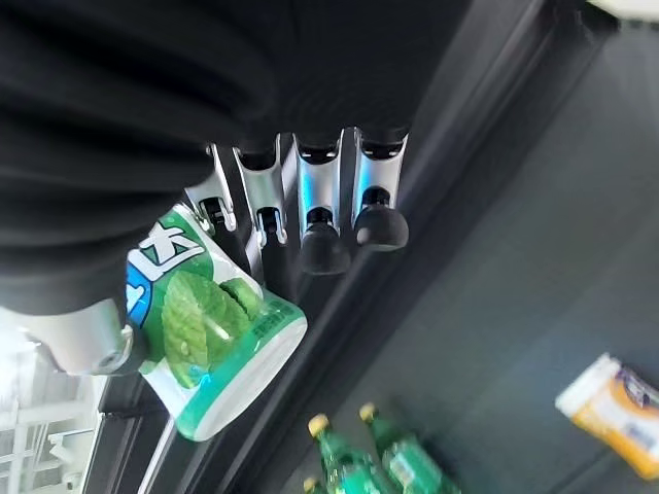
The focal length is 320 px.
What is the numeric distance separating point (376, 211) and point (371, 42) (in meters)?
0.074

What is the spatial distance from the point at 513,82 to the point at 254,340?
0.467 m

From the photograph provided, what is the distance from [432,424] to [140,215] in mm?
514

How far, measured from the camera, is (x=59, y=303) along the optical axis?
73 millimetres

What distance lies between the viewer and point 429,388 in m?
0.477

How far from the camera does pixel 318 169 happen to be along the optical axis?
5.56 inches

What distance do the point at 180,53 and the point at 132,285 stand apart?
0.106 meters

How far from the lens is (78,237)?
6.2cm

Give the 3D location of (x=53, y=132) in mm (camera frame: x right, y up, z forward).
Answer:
(-38, 19, 48)

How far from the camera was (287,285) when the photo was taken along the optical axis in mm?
173

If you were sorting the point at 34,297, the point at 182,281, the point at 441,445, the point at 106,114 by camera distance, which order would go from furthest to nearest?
the point at 441,445 → the point at 182,281 → the point at 34,297 → the point at 106,114

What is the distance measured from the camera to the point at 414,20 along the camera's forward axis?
0.205 feet

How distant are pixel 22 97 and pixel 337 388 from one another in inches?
24.32

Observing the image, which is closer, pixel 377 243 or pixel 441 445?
pixel 377 243

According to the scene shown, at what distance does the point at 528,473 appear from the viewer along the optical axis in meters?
0.383

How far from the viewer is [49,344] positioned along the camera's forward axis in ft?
0.272

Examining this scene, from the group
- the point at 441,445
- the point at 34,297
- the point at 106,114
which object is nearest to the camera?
the point at 106,114

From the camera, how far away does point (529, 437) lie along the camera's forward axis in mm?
384

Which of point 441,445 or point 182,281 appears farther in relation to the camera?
point 441,445

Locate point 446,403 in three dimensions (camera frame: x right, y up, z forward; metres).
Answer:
(0.188, -0.198, 0.459)

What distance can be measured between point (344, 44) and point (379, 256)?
447mm

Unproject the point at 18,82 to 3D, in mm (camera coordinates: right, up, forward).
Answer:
(-40, 25, 44)

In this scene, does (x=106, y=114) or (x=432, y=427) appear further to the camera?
(x=432, y=427)
